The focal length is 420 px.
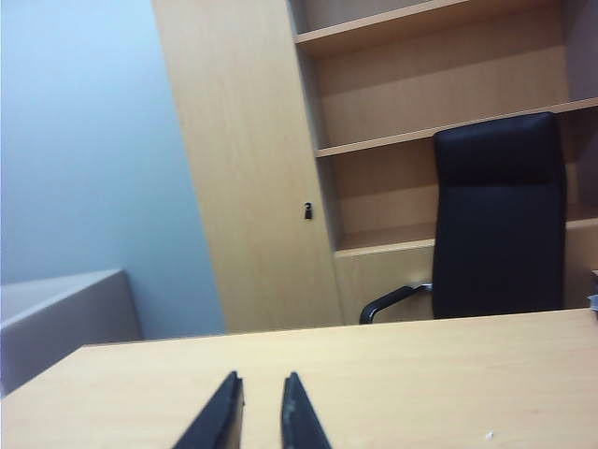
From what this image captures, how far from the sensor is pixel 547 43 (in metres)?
1.621

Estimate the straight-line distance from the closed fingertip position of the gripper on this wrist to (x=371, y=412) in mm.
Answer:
674

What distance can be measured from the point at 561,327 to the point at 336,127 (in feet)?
3.860

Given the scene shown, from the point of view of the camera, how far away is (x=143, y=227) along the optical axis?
2194 mm

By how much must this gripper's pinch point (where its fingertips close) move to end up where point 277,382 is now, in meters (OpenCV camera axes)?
(-0.045, 0.278, 0.750)

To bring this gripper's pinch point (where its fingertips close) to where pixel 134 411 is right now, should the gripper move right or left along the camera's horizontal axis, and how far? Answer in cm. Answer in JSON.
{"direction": "left", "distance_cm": 32.1}

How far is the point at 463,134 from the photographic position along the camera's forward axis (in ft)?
4.398

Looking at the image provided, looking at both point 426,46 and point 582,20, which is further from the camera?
point 426,46

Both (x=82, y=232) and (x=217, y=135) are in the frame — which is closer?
(x=217, y=135)

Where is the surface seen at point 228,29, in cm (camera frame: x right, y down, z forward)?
(-27.1, -69.1, 152.3)

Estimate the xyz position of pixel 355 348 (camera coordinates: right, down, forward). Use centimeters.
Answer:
(11.2, 27.4, 93.1)

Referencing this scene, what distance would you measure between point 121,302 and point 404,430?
77.14 inches

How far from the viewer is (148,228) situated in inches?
86.33

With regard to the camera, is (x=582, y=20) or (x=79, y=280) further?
(x=79, y=280)

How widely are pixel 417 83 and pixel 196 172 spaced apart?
37.38 inches

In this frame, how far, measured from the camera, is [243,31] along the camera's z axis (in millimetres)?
1517

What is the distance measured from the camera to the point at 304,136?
1572 millimetres

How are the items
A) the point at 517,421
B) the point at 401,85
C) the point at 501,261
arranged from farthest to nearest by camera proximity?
the point at 401,85, the point at 501,261, the point at 517,421

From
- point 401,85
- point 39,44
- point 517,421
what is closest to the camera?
point 517,421

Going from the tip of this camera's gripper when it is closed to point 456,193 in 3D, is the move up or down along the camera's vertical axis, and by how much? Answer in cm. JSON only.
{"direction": "up", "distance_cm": 13.8}

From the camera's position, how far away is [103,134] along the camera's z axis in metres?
2.110

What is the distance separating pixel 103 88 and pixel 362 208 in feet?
4.479

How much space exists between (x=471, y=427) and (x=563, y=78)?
1.522 m

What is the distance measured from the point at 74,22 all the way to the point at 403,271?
6.116 feet

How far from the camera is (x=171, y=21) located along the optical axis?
1.549 m

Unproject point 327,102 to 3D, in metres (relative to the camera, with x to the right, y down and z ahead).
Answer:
(0.097, -0.505, 1.780)

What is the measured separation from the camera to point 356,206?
190.3 cm
